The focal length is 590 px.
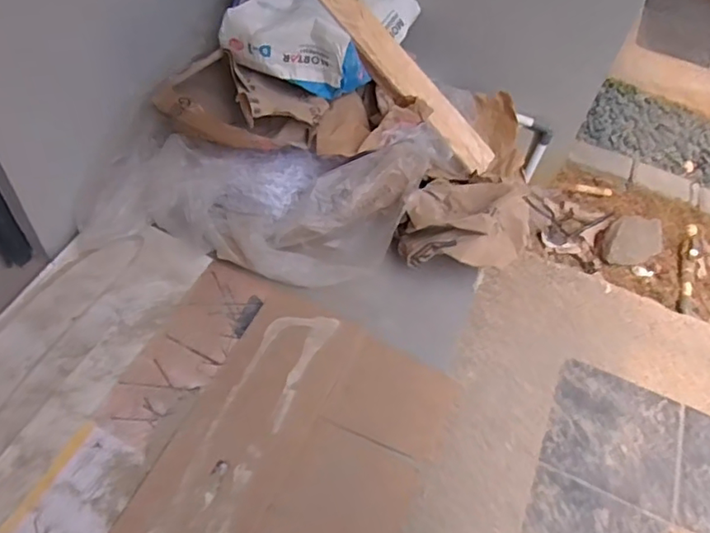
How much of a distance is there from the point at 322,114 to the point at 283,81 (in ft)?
0.394

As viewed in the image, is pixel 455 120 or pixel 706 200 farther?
pixel 706 200

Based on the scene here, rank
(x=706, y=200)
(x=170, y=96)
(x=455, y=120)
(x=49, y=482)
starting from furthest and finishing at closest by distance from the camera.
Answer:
1. (x=706, y=200)
2. (x=455, y=120)
3. (x=170, y=96)
4. (x=49, y=482)

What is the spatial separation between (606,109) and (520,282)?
33.99 inches

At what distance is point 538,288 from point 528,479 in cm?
48.3

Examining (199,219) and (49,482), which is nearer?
(49,482)

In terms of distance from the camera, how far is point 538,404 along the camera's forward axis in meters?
1.413

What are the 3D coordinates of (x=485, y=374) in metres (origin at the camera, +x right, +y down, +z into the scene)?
(0.308, 0.256, 1.454)

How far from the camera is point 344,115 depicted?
1366 millimetres

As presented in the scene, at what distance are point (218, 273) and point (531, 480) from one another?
81.5cm

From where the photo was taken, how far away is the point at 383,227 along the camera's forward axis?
4.343 feet

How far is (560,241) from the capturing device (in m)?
1.722

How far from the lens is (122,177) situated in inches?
50.65

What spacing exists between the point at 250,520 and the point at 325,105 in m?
0.867

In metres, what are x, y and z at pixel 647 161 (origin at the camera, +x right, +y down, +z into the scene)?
(0.931, -0.338, 1.953)

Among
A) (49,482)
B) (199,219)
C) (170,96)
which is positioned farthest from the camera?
(199,219)

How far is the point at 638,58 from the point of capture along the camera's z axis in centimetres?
213.7

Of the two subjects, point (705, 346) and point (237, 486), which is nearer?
point (237, 486)

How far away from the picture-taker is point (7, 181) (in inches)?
42.81

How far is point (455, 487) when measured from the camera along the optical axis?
127.3 centimetres

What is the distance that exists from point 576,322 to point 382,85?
76.2 centimetres

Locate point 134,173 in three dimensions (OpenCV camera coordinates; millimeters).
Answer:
(-494, -207, 1288)

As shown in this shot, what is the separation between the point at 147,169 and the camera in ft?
4.228
